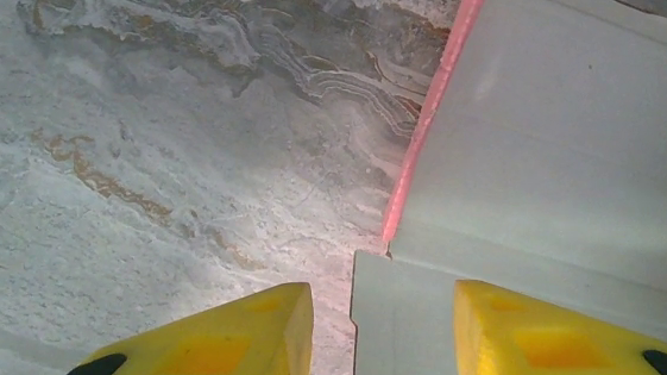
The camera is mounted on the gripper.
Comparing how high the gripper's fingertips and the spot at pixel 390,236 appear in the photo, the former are lower.
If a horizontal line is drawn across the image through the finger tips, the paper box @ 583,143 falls above it.
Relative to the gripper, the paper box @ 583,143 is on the right.
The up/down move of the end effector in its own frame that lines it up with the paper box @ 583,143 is 3.7 cm down.
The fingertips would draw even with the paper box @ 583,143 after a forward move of 14.7 cm.
